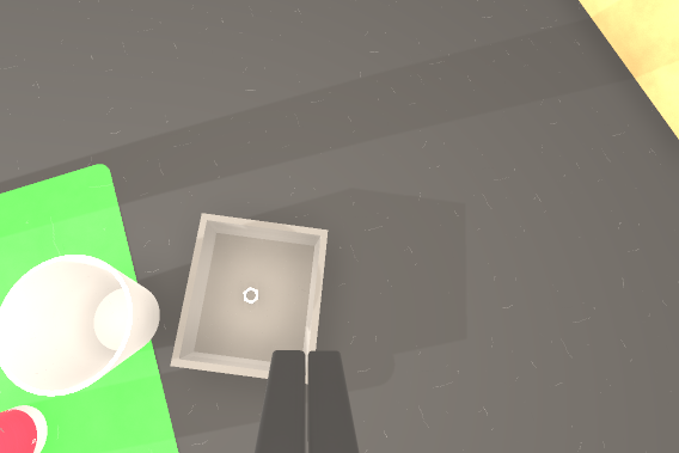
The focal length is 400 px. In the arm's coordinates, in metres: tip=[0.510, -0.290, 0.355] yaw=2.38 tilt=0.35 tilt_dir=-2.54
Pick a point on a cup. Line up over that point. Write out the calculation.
Cup: pixel (71, 324)
Spot straight below the gripper: (285, 335)
Error right in the picture ≈ -0.173 m
Error up in the picture ≈ 0.010 m
Picture right, in the arm's axes = (cos(yaw), sin(yaw)) = (cos(2.38), sin(2.38)) = (-0.724, 0.690)
Picture up, in the arm's axes = (-sin(yaw), cos(yaw)) = (-0.690, -0.724)
Move = error right * picture right + error up * picture up = -0.173 * (-0.724, 0.690) + 0.010 * (-0.690, -0.724) = (0.118, -0.127) m
Goal = tip + move = (0.510, -0.290) + (0.118, -0.127) = (0.628, -0.417) m
Length of the move = sqrt(0.118^2 + (-0.127)^2) = 0.173 m
Lined up before the move (within 0.02 m)? 0.173 >= 0.02, so no
